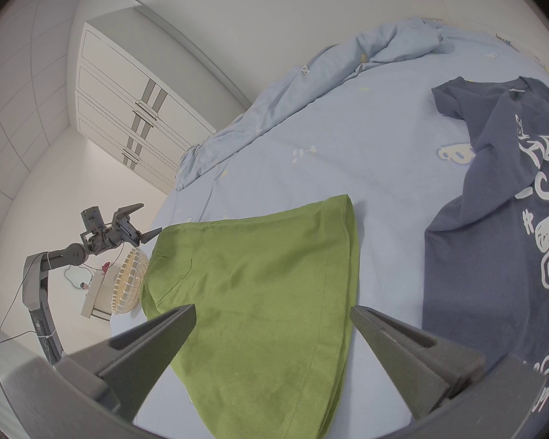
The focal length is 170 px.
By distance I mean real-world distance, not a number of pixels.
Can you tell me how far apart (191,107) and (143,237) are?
42.58 inches

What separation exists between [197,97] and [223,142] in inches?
31.74

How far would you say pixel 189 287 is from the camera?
253mm

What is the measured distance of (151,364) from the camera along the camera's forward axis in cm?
4.4

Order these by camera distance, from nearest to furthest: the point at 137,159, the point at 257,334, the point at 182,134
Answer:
the point at 257,334 < the point at 182,134 < the point at 137,159

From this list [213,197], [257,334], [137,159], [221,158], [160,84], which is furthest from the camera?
[137,159]

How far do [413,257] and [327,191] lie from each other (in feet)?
0.41

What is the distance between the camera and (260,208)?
0.916ft

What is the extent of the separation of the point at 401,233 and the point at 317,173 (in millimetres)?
143

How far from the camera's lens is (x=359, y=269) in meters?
0.14

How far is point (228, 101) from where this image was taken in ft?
4.20

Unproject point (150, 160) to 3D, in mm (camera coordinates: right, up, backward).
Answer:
(-1403, 678, -1603)

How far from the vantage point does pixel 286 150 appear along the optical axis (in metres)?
0.34

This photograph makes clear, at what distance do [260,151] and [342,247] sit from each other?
0.35 metres

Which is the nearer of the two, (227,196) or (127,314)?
(227,196)

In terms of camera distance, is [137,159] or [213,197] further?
[137,159]

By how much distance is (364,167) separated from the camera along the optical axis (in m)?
0.19

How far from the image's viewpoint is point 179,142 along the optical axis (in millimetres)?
1310

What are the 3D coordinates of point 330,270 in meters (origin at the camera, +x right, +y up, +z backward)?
(0.052, -0.047, -0.149)

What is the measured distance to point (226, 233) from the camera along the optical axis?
0.27 meters

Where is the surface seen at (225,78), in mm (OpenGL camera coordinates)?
(-419, 1244, -1210)

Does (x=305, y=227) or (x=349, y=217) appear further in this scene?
(x=305, y=227)

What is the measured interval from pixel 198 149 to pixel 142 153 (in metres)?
1.15
